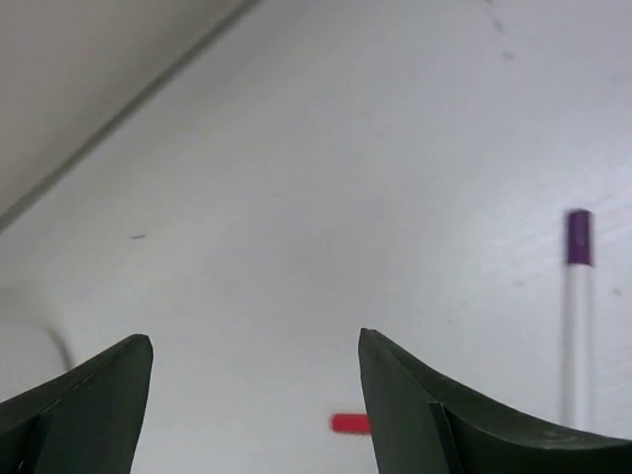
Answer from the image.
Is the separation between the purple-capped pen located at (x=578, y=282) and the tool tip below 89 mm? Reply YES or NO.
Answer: NO
